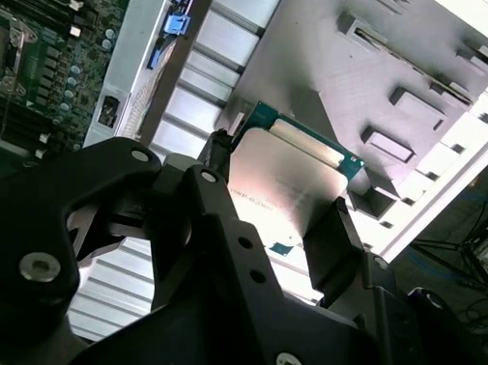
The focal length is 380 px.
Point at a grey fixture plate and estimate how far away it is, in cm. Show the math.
Position in the image: (320, 73)
Endpoints: (267, 30), (450, 127)
Span in pixels = √((450 − 267)² + (127 − 30)²) = 207 px
Actual span ≈ 21.1 cm
Distance from the camera = focal length × actual span ÷ span in pixels = 380 × 21.1 ÷ 207 = 38.7 cm
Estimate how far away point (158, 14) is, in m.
0.197
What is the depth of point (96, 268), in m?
0.533
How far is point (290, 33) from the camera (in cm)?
34.9
